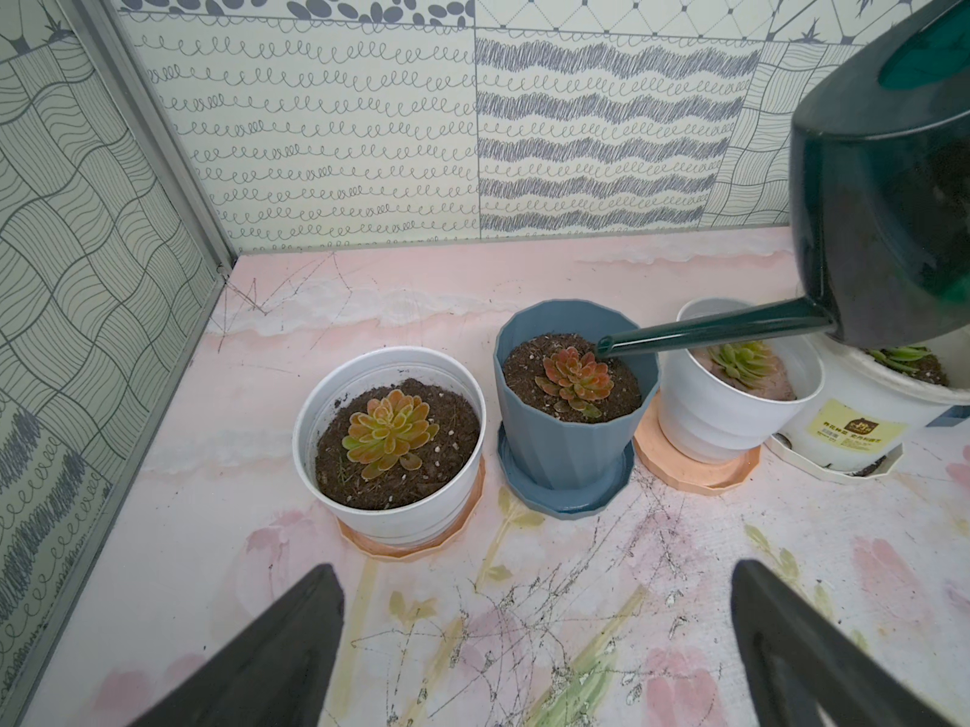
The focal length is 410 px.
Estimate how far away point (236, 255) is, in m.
0.63
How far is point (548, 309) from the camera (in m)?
0.38
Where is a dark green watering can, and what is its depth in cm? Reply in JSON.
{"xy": [944, 170], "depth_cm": 17.5}
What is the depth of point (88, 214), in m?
0.41
